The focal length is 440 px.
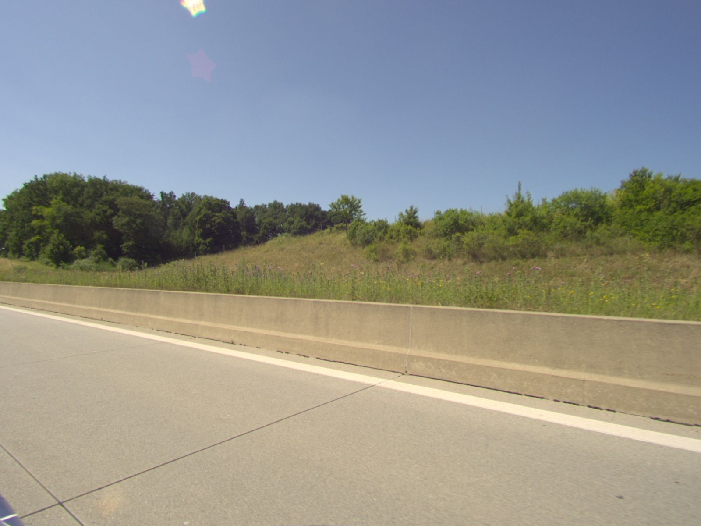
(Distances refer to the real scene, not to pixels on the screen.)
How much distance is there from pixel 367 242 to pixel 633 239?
21893 mm

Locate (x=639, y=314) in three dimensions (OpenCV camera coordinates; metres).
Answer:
(3.12, 0.54, 4.98)

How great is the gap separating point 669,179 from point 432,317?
31365 mm

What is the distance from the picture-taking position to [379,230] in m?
45.2

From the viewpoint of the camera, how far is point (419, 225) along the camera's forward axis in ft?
147

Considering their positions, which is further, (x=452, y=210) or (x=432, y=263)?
(x=452, y=210)

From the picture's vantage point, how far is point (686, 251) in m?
27.4

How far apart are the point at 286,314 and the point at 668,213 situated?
3094 cm

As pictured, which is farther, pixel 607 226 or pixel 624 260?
pixel 607 226

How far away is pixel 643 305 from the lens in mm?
6005

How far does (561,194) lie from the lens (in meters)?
35.0

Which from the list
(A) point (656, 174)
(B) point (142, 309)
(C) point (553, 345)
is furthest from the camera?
(A) point (656, 174)

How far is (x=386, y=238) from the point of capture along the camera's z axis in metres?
44.2

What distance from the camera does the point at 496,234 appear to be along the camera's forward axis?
37.3 metres

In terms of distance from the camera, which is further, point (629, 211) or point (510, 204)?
point (510, 204)

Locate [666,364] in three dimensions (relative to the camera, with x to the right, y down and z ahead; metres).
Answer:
(3.08, 0.97, 4.52)

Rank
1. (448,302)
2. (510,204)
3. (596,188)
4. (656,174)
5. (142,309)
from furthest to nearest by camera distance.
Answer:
1. (510,204)
2. (596,188)
3. (656,174)
4. (142,309)
5. (448,302)

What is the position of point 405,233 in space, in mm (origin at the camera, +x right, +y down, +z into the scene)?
(5310, -2791, 43704)

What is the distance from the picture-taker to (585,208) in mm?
33863

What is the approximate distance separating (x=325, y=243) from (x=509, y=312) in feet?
151

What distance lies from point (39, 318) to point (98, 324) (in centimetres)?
302

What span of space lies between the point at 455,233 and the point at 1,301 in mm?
32680

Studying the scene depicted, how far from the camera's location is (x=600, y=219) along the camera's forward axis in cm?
3526
